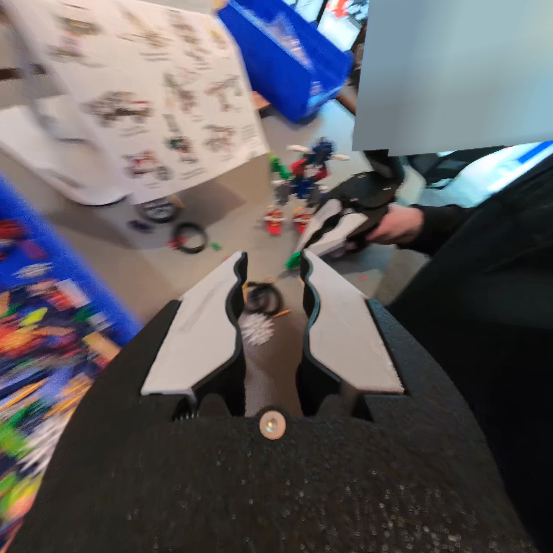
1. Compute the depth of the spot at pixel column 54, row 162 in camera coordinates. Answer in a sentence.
By my estimate, the spot at pixel column 54, row 162 is 0.278 metres from the camera.
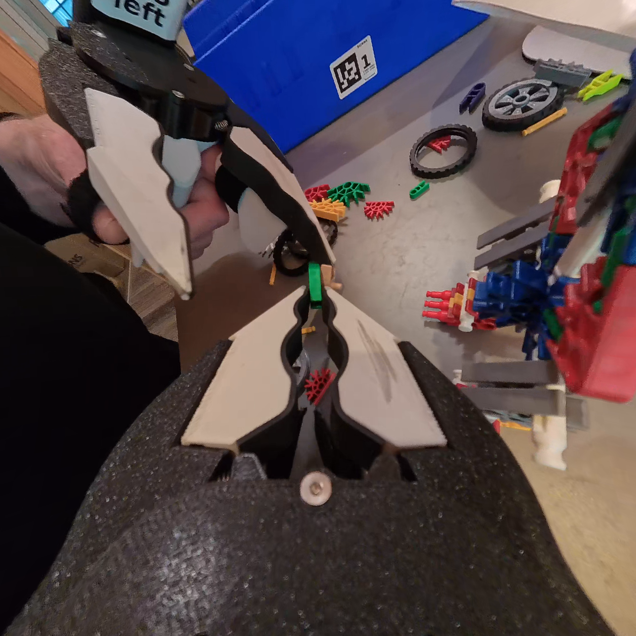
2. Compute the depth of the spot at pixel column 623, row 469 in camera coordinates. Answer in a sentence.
By my estimate, the spot at pixel column 623, row 469 is 0.102 metres from the camera.
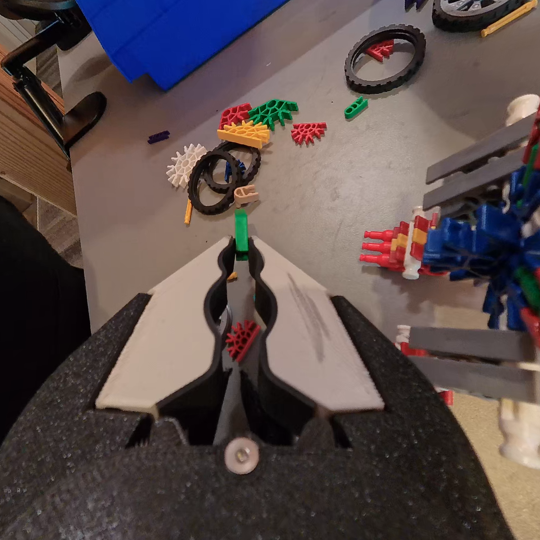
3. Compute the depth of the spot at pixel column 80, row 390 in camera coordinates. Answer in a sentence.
By my estimate, the spot at pixel column 80, row 390 is 0.062 metres from the camera.
